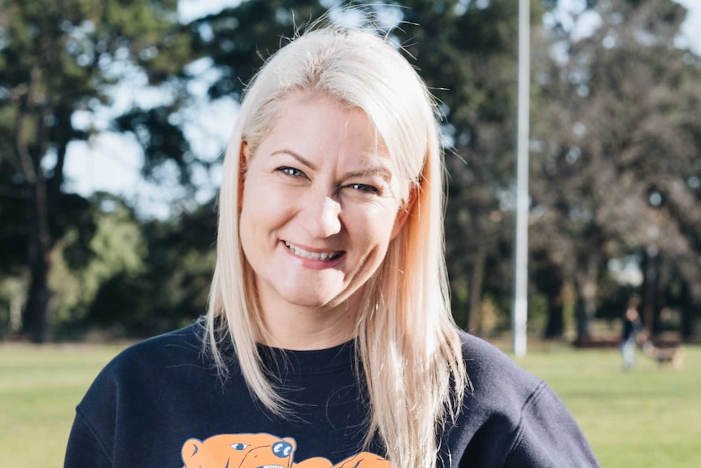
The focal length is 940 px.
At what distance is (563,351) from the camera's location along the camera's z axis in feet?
117

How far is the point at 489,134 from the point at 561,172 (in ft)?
14.5

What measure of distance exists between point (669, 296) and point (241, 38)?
35.8 m

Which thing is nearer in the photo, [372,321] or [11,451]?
[372,321]

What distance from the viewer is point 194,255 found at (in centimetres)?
4562

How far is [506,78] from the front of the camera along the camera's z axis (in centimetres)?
3772

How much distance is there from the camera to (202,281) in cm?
4894

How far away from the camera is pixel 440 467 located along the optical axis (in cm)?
202

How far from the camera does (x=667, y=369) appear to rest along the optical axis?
2448 cm

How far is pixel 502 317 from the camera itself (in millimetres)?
60250

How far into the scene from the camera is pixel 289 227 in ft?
6.81

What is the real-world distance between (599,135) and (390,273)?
130 feet

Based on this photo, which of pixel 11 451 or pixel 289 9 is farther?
pixel 289 9

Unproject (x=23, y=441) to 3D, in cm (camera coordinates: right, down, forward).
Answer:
(-352, 223, 1012)

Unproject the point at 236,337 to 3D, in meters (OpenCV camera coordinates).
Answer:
(-0.27, 0.24, 2.21)

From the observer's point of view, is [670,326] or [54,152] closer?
[54,152]

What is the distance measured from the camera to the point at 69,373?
20.4 meters

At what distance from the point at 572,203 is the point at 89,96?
21.5 meters

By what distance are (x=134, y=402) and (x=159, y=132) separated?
39061mm

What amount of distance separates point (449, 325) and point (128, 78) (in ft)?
137

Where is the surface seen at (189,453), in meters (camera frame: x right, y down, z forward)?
(-0.35, 0.48, 2.06)

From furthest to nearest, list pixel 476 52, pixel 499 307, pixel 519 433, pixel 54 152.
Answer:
pixel 499 307 > pixel 54 152 > pixel 476 52 > pixel 519 433

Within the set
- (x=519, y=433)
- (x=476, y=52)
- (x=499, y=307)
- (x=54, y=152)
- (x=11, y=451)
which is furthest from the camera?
(x=499, y=307)
